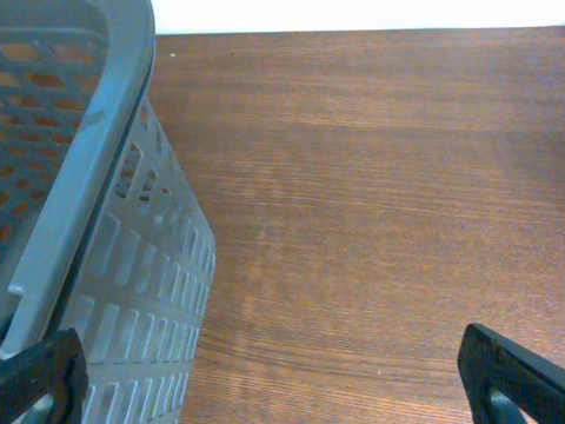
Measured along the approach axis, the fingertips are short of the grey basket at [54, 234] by 3.3 cm.
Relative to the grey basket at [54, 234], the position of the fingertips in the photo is lower.
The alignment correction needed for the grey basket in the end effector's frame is 6.8 cm to the left and 1.4 cm up.
